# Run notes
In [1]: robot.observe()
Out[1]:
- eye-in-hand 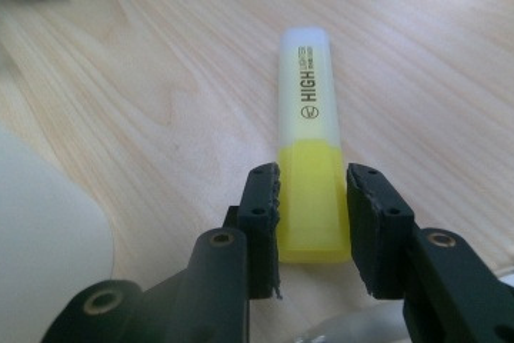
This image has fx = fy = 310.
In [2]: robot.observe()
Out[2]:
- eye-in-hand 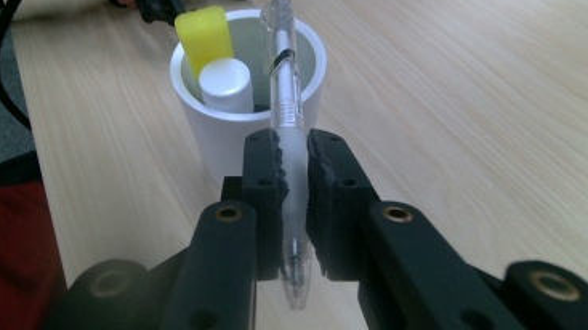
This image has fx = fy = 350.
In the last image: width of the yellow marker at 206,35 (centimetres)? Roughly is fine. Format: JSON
{"estimate_cm": 2}
